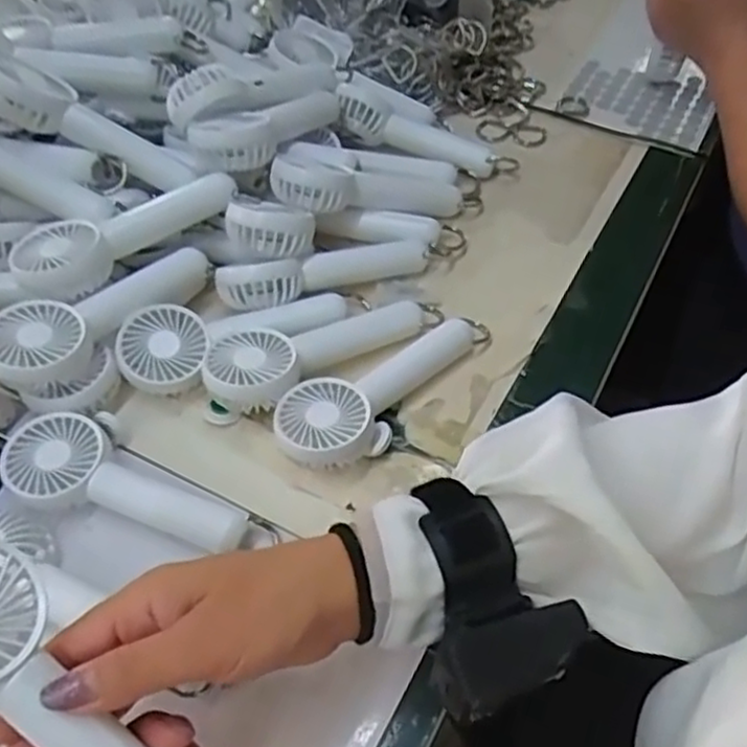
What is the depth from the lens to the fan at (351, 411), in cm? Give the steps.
Opposite edges: (272, 430), (487, 337)
Physical size across the view ≈ 14.8 cm
Size in pixels = √((487 - 272)² + (430 - 337)²) = 234 px
Focal length ≈ 750 px
Distance = focal length · physical size / size in pixels = 750 · 14.8 / 234 = 47.4 cm
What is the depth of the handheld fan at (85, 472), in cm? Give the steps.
Opposite edges: (1, 452), (247, 515)
Physical size across the view ≈ 14.5 cm
Size in pixels = √((247 - 1)² + (515 - 452)²) = 254 px
Distance = focal length · physical size / size in pixels = 750 · 14.5 / 254 = 42.8 cm
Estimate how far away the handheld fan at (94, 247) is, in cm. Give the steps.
Opposite edges: (9, 266), (235, 191)
Physical size across the view ≈ 15.6 cm
Size in pixels = √((235 - 9)² + (266 - 191)²) = 238 px
Distance = focal length · physical size / size in pixels = 750 · 15.6 / 238 = 49.2 cm
